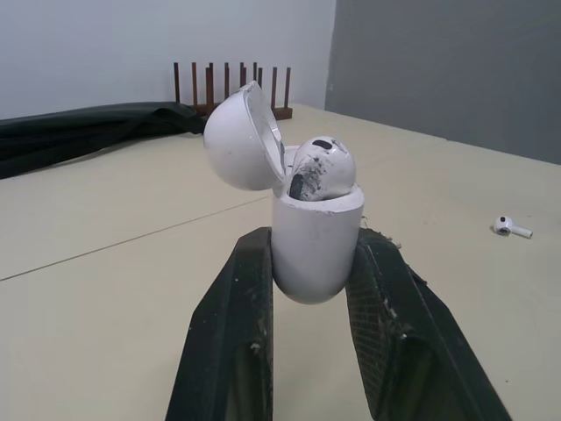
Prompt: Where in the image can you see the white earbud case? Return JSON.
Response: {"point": [315, 241]}

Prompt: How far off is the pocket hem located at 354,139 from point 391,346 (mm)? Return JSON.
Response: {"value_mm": null}

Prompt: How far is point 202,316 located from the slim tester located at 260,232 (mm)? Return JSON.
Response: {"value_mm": null}

